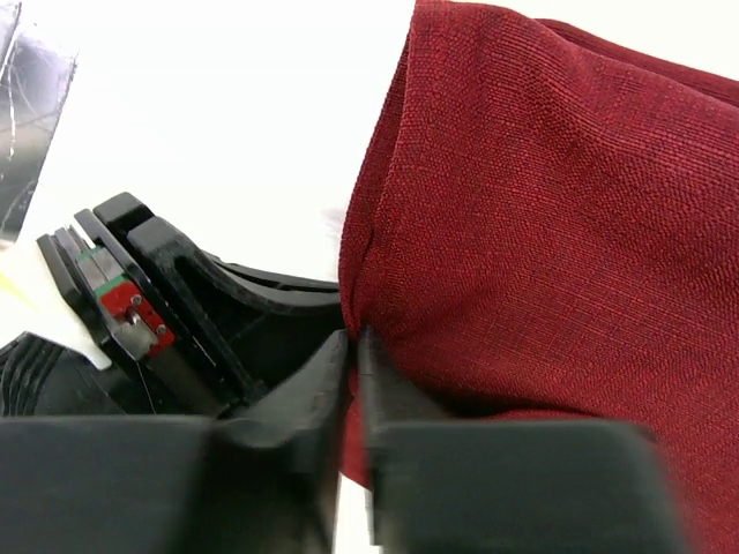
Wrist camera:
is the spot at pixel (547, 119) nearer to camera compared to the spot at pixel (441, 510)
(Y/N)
N
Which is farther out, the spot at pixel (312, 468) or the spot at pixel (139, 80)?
spot at pixel (139, 80)
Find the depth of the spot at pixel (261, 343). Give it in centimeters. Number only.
13.3
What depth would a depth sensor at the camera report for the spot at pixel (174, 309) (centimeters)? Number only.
11.1
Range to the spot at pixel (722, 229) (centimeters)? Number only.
12.5
